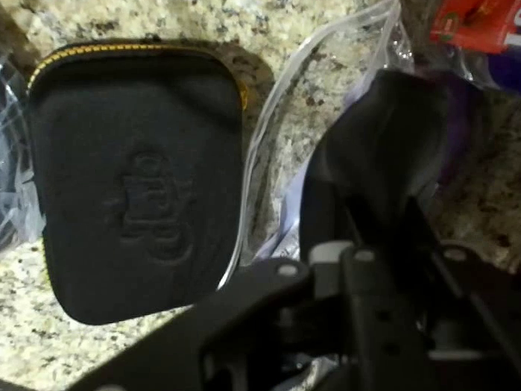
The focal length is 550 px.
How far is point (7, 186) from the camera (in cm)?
26.3
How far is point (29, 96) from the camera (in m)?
0.23
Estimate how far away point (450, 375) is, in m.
0.09
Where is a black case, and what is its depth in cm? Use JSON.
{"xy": [136, 105], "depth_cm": 24.1}
